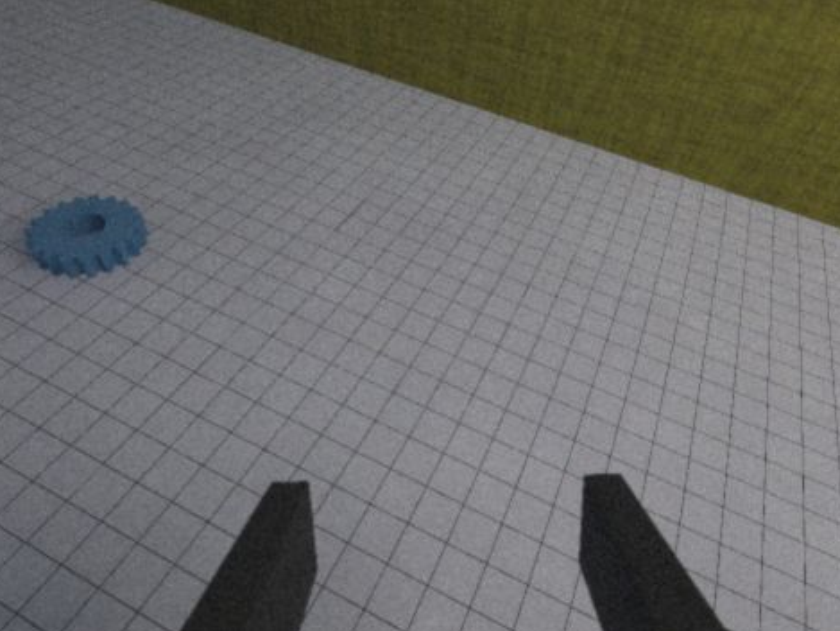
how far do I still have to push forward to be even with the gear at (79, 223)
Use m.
0.137
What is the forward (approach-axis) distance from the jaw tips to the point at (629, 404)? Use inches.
3.7
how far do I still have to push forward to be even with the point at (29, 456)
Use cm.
5.5
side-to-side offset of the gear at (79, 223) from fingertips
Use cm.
15.4 to the left
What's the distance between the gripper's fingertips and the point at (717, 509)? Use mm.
118
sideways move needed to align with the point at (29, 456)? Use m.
0.129 to the left
